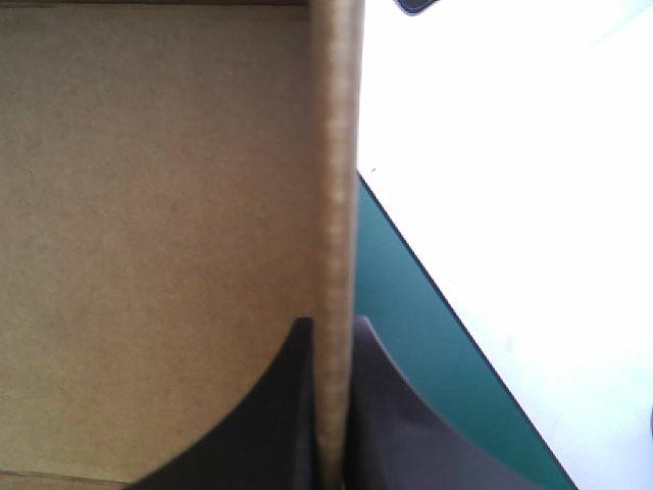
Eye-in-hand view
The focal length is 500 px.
point (286, 357) depth (from camera)	9.7 centimeters.
range to point (378, 391)	8.6 centimeters.
3D dist point (486, 435) to point (280, 390)	25.3 centimeters.
point (486, 435) depth from viewpoint	29.6 centimeters.
